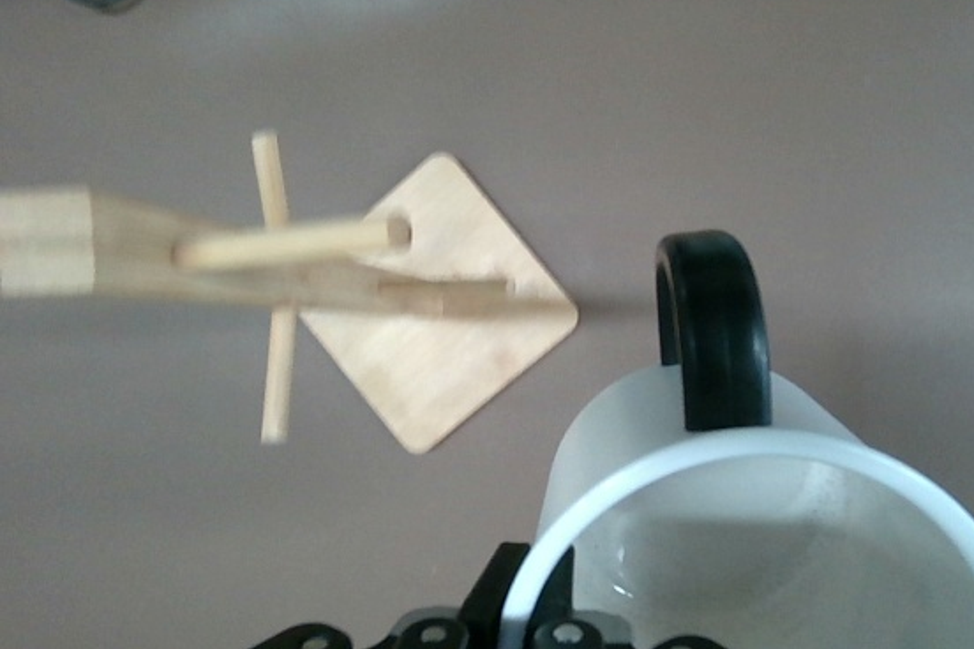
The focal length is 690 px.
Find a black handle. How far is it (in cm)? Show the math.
Location: (711, 318)
Edges: (702, 231), (722, 427)
Size in pixels = √((722 − 702)² + (427 − 231)²) = 197 px
Physical size ≈ 3.5 cm
Depth = focal length × physical size ÷ size in pixels = 690 × 3.5 ÷ 197 = 12.3 cm
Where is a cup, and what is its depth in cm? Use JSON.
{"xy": [724, 512], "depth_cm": 18.8}
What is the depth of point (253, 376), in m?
0.517
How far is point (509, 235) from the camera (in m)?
0.489
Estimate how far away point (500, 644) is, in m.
0.127
